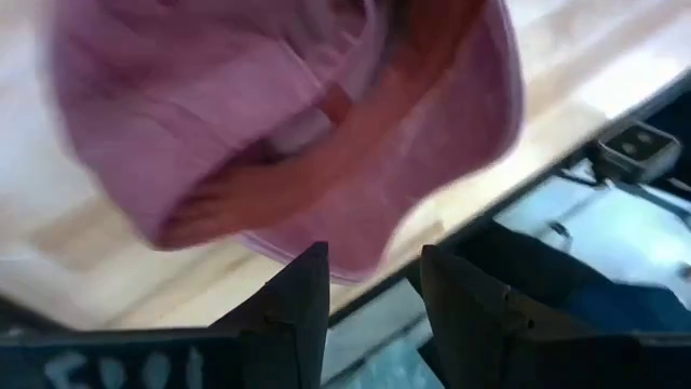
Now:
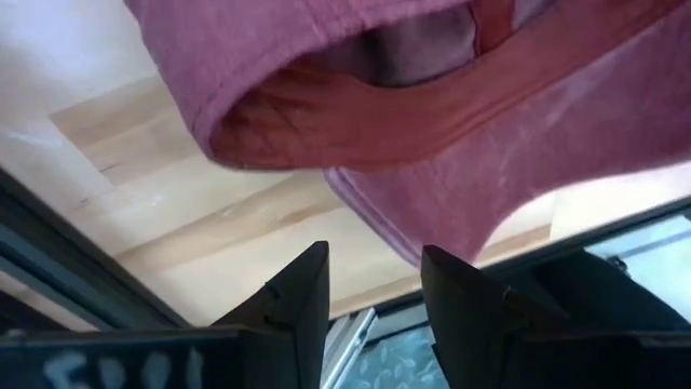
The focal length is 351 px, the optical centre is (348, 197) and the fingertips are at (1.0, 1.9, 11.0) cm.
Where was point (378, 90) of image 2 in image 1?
[268, 166]
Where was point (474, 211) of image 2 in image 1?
[369, 228]
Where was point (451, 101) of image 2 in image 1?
[321, 159]
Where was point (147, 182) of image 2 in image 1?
[107, 268]
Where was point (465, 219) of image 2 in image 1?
[361, 235]
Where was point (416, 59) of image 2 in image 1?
[291, 140]
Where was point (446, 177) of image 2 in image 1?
[335, 211]
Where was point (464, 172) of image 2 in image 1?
[350, 203]
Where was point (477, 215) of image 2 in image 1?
[373, 230]
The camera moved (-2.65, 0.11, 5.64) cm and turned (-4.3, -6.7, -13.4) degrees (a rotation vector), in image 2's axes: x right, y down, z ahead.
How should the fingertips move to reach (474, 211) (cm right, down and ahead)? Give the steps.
Same point in image 1: (369, 228)
Lens distortion: small
Without the rotation = (369, 228) rotated by (4.3, 6.7, 13.4) degrees = (405, 211)
Shift in x = 405 - 474 = -69 px
Pixels from centre = 405 - 348 = 57 px
Depth = (focal length × move right - pixels from centre × move ahead) / shift = (351 × (-2.65) - 57 × 5.64) / (-69) = (-930.15 - 321.48) / (-69) = -1251.63 / (-69) = 18.1 cm
Right of the camera = (x - centre x) × depth / focal length = (474 - 348) × 18.1 / 351 = 6.5 cm
Down from the camera = (y - centre y) × depth / focal length = (211 - 197) × 18.1 / 351 = 0.7 cm
Offset = (right, down, depth) - fingertips = (6.5, 0.7, 18.1) - (1.0, 1.9, 11.0) = (5.5, -1.2, 7.1) cm
Between the fingers? no
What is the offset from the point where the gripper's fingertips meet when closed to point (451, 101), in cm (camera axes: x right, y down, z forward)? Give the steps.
Same point in image 1: (321, 159)
Lens distortion: small
Without the rotation = (321, 159) rotated by (4.3, 6.7, 13.4) degrees = (374, 132)
Shift in x = 374 - 451 = -77 px
Pixels from centre = 374 - 348 = 26 px
Depth = (focal length × move right - pixels from centre × move ahead) / shift = (351 × (-2.65) - 26 × 5.64) / (-77) = (-930.15 - 146.64) / (-77) = -1076.79 / (-77) = 14.0 cm
Right of the camera = (x - centre x) × depth / focal length = (451 - 348) × 14.0 / 351 = 4.1 cm
Down from the camera = (y - centre y) × depth / focal length = (101 - 197) × 14.0 / 351 = -3.8 cm
Offset = (right, down, depth) - fingertips = (4.1, -3.8, 14.0) - (1.0, 1.9, 11.0) = (3.1, -5.7, 3.0) cm
Between the fingers? no
